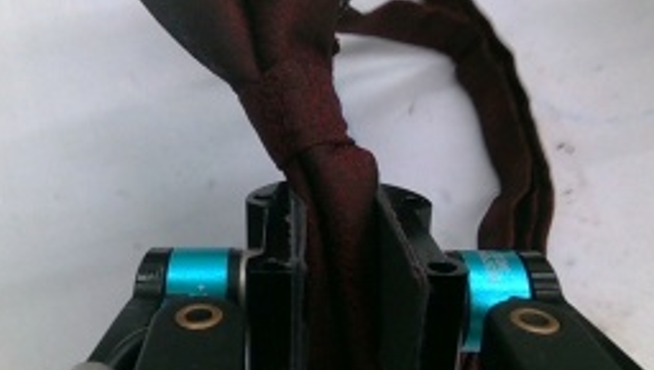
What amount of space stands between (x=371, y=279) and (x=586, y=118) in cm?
12.1

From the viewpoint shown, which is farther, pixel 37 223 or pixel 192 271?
pixel 37 223

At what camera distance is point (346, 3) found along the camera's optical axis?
0.601ft

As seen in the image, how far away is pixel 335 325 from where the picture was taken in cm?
8.9

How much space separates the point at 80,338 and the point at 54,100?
0.238 ft

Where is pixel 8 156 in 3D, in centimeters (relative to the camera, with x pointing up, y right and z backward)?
(0.8, -9.3, -15.4)

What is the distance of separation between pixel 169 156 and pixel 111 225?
1.03 inches

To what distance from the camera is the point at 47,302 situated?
0.461 feet

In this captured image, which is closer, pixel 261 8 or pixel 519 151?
pixel 261 8

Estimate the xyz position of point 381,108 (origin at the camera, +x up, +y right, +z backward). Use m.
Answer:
(0.023, 0.016, -0.172)

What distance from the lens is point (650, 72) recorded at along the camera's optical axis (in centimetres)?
18.7

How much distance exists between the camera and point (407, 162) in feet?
0.545

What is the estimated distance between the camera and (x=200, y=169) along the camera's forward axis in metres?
0.159

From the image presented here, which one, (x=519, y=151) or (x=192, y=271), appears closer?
(x=192, y=271)

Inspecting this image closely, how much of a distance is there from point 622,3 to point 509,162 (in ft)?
0.250

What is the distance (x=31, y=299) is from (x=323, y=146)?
0.335 ft

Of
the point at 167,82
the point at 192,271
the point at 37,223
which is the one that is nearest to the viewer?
the point at 192,271

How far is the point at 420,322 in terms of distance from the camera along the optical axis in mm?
74

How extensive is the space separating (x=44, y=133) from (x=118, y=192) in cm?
3.0

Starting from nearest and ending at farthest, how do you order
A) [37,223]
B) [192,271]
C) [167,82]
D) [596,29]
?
[192,271] → [37,223] → [167,82] → [596,29]

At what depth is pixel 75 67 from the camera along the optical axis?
167 mm

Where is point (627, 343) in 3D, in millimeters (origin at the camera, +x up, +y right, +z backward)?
(-43, 80, -153)

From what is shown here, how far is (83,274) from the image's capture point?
0.144m
